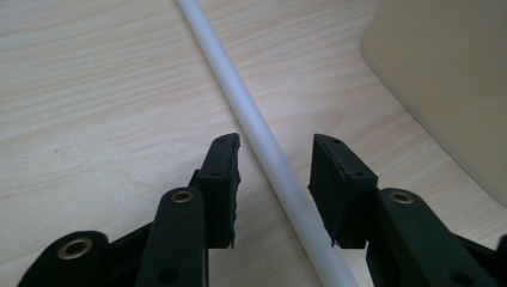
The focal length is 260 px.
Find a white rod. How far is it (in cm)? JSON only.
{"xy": [324, 255], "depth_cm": 10.8}
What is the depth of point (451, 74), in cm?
11.9
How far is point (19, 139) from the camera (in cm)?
12.7
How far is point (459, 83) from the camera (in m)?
0.12
